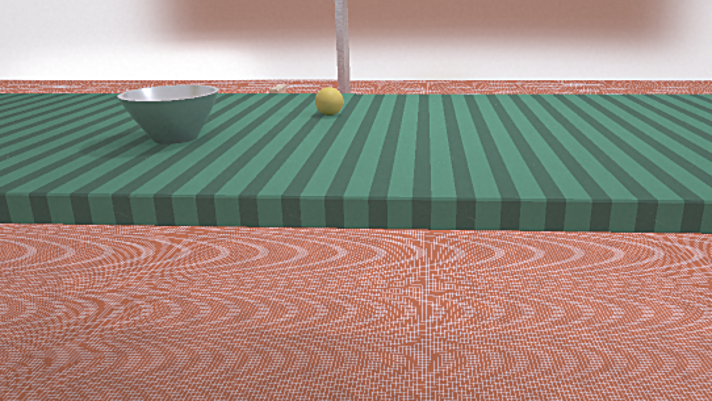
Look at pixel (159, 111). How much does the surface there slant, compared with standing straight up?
25 deg.
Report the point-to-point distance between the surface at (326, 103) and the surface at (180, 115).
20.4 cm.
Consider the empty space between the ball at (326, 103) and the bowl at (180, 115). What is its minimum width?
14.1 cm.
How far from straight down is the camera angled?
69 deg.
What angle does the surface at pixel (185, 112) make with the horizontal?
63 deg.
